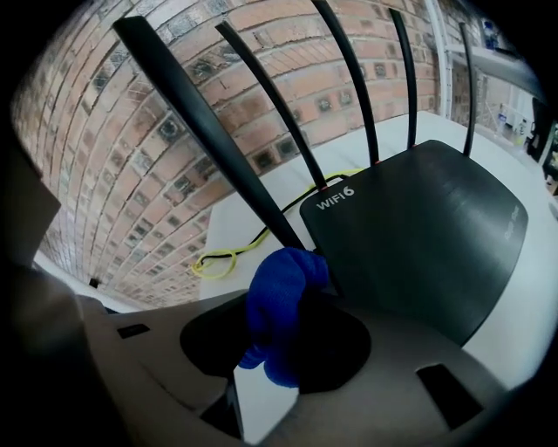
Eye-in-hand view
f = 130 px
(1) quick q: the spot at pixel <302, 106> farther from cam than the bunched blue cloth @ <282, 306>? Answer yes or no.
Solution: Yes
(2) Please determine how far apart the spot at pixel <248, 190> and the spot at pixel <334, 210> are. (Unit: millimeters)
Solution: 87
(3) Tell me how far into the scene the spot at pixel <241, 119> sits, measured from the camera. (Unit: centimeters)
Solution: 23.2
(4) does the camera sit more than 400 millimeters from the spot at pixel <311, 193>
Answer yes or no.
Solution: No
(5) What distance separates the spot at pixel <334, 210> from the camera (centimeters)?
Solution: 11.7
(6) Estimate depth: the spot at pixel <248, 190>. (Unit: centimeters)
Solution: 6.1
